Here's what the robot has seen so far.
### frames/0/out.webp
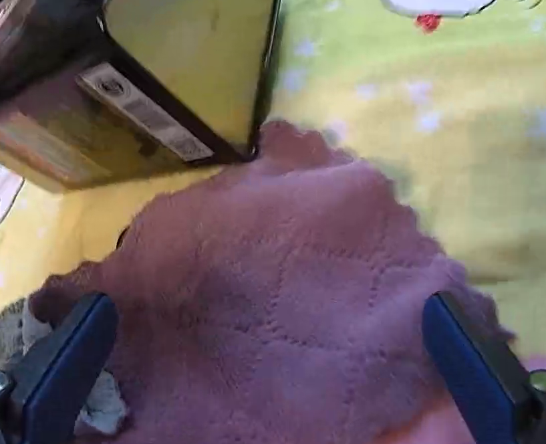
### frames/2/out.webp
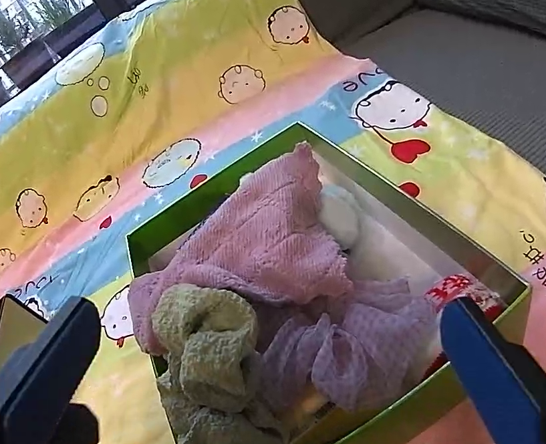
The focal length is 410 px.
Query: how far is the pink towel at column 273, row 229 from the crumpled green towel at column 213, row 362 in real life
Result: about 10.0 centimeters
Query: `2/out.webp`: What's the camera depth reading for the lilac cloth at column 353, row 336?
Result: about 19.0 centimeters
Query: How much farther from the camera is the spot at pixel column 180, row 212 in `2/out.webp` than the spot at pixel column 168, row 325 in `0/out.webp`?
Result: 23.3 centimeters
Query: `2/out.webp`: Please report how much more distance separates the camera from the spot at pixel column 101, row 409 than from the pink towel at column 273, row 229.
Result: about 9.2 centimeters
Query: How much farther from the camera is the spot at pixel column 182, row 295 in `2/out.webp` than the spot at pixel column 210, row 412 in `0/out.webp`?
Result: 5.3 centimeters
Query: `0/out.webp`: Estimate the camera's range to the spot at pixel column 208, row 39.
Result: about 14.3 centimeters
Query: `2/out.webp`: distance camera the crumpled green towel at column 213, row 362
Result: about 15.6 centimeters
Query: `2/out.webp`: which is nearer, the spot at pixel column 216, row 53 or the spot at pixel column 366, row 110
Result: the spot at pixel column 366, row 110
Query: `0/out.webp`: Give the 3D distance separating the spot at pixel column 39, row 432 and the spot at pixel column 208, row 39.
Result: about 13.8 centimeters
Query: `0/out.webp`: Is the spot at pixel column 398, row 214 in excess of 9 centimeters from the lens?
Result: yes
